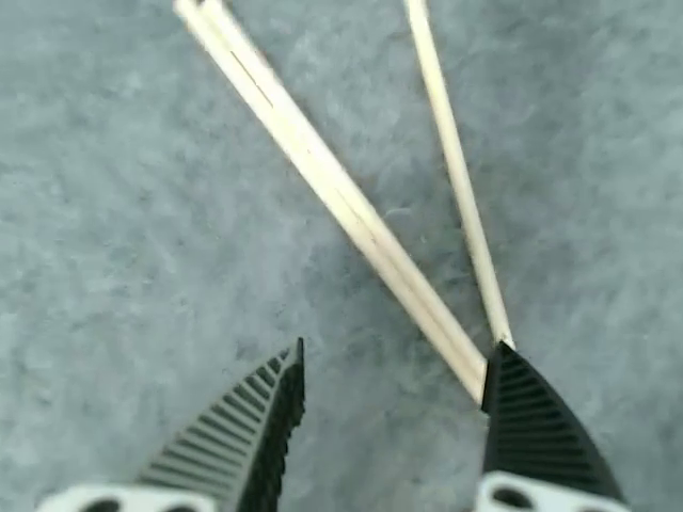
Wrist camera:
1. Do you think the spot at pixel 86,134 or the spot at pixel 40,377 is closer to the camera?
the spot at pixel 86,134
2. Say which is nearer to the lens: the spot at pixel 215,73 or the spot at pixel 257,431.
the spot at pixel 257,431
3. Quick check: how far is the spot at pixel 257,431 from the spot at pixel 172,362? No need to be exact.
8 cm
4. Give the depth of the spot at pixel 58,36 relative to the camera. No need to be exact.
13 cm
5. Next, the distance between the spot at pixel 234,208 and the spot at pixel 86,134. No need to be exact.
4 cm
